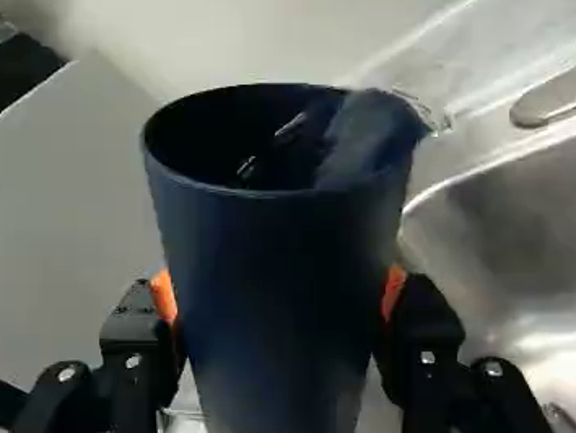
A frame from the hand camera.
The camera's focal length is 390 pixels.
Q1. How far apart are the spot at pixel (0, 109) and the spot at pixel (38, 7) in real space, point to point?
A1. 0.230m.

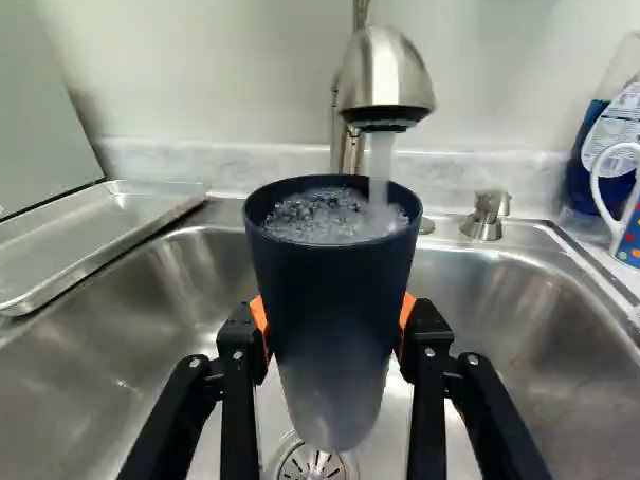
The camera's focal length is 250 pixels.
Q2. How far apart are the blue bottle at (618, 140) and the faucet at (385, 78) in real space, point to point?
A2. 0.385m.

